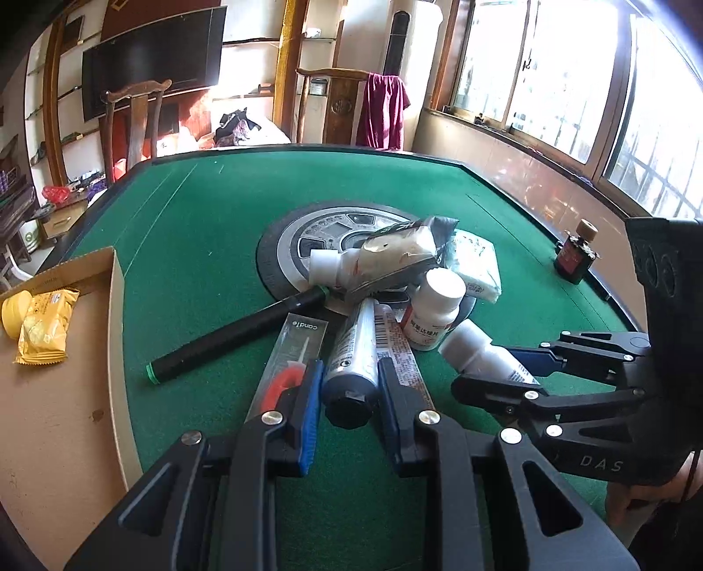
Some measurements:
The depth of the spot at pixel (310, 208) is 33cm.
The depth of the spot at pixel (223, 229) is 27cm.
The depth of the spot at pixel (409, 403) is 9cm.
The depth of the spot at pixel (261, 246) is 26cm.
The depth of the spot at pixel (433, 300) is 16cm.
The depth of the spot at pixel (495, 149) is 122cm.
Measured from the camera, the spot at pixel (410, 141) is 175cm away.
